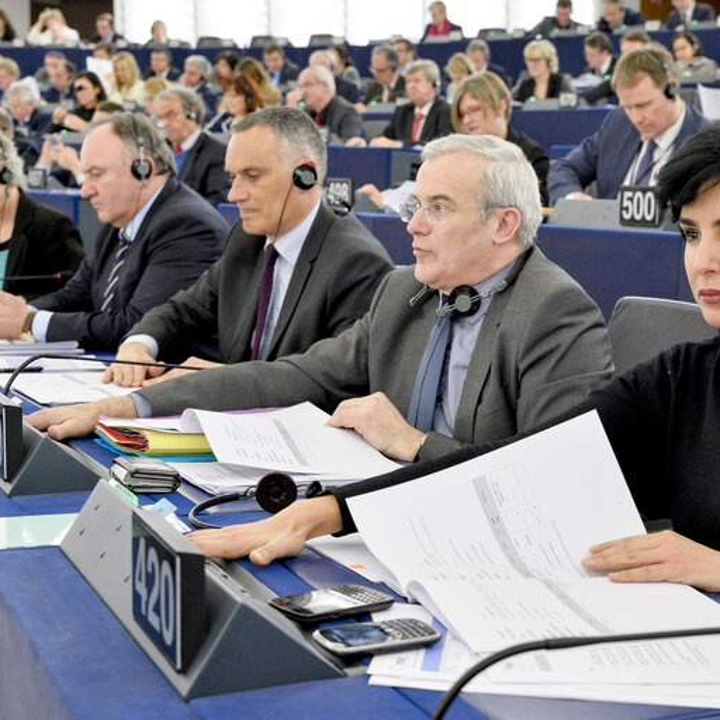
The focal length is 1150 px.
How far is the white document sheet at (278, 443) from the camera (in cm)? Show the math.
Edges: (194, 430), (389, 459)
True size across the line of sight ≈ 28.3 cm
Apparent size = √((389 - 194)² + (459 - 430)²) = 197 px
Depth = focal length · true size / apparent size = 1150 · 28.3 / 197 = 165.2 cm
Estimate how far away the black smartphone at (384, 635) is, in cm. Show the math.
Edges: (317, 644), (438, 631)
True size across the line of sight ≈ 10.2 cm
Apparent size = √((438 - 317)² + (644 - 631)²) = 122 px
Depth = focal length · true size / apparent size = 1150 · 10.2 / 122 = 96.1 cm
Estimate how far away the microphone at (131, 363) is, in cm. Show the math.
Edges: (8, 377), (212, 364)
True size across the line of sight ≈ 38.9 cm
Apparent size = √((212 - 8)² + (377 - 364)²) = 204 px
Depth = focal length · true size / apparent size = 1150 · 38.9 / 204 = 219.3 cm
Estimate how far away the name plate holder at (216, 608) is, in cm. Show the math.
Edges: (98, 481), (301, 683)
True size across the line of sight ≈ 22.1 cm
Apparent size = √((301 - 98)² + (683 - 481)²) = 286 px
Depth = focal length · true size / apparent size = 1150 · 22.1 / 286 = 88.9 cm
